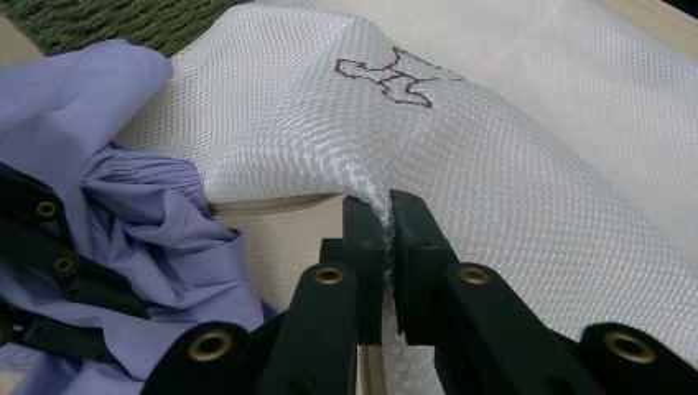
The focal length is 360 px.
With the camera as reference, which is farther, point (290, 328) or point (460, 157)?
point (460, 157)

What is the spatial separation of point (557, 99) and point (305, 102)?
22.8cm

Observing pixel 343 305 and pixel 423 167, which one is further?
pixel 423 167

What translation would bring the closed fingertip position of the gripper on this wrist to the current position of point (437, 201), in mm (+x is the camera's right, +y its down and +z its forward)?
(30, -4, 45)

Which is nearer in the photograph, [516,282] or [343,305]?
[343,305]

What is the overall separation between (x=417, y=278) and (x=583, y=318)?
145 mm

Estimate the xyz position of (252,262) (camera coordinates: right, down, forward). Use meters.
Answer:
(-0.060, 0.041, 0.224)

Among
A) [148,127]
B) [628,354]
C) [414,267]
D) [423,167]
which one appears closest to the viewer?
[628,354]

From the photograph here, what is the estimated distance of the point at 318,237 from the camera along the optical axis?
0.23 metres

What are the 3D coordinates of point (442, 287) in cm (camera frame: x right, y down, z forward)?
(1.9, 1.8, 7.1)

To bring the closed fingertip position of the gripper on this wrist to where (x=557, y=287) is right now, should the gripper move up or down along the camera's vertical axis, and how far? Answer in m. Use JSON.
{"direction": "down", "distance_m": 0.036}

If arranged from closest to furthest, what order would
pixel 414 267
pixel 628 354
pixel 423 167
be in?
1. pixel 628 354
2. pixel 414 267
3. pixel 423 167

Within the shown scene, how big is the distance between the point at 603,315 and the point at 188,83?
278 millimetres

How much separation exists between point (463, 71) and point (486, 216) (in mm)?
167

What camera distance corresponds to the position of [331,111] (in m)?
0.14

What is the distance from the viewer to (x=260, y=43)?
240mm

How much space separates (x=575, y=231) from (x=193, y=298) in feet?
0.62

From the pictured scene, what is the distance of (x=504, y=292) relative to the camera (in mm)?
65

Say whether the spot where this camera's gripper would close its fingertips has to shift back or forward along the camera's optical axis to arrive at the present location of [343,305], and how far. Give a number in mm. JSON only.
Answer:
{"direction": "back", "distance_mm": 50}

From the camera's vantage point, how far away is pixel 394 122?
15.5 centimetres

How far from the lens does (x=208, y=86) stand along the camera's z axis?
23.9 cm

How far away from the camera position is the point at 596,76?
28.6 centimetres

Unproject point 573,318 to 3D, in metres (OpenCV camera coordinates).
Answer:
(0.108, 0.059, 0.171)

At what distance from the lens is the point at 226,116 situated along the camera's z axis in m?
0.23

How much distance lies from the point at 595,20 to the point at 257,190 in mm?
329

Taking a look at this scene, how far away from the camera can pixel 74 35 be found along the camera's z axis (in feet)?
0.73

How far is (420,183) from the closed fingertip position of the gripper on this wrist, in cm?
5.1
